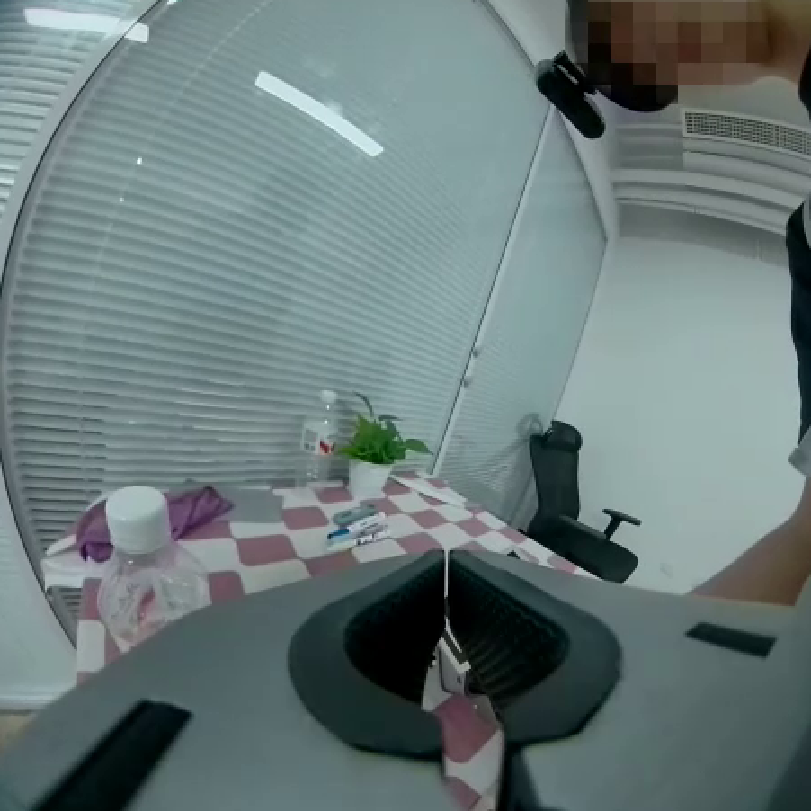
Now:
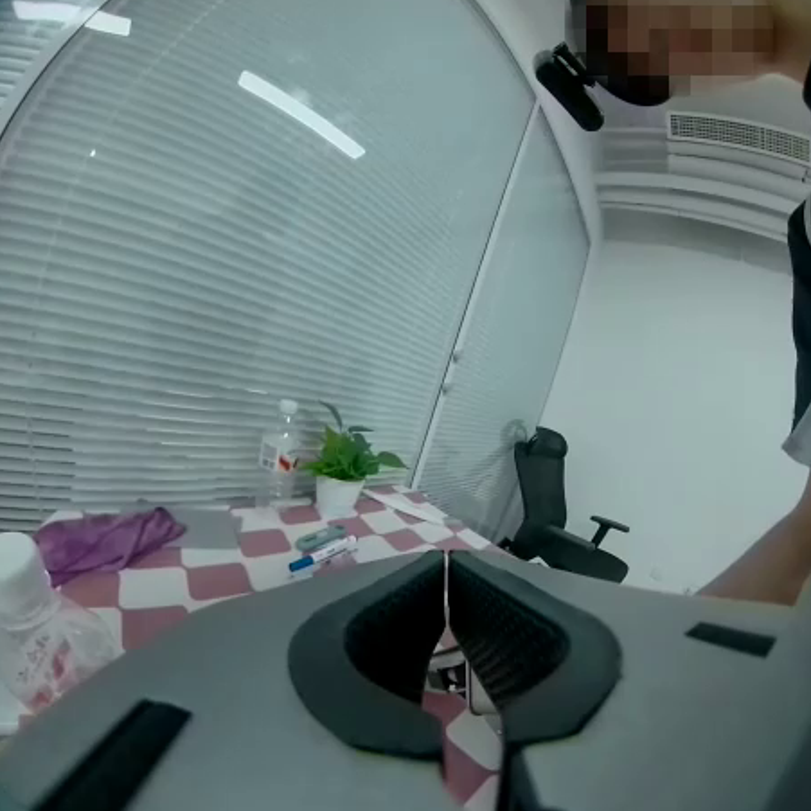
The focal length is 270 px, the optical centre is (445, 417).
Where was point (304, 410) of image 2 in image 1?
[340, 400]
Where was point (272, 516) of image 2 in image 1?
[310, 496]
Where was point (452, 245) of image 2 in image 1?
[473, 247]
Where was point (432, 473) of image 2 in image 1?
[451, 463]
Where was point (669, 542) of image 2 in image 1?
[680, 537]
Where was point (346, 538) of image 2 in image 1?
[377, 515]
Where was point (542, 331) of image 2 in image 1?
[558, 327]
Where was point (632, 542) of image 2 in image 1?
[642, 534]
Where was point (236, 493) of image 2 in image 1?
[272, 475]
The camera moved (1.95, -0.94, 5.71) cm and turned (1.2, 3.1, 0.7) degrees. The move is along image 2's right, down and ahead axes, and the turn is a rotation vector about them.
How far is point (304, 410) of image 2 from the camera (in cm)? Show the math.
Match in image 1: (340, 400)
Lens distortion: too large to triangulate
Depth ≈ 55.1 cm
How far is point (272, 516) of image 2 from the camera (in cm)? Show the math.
Match in image 1: (310, 496)
Lens distortion: too large to triangulate
Depth ≈ 46.2 cm
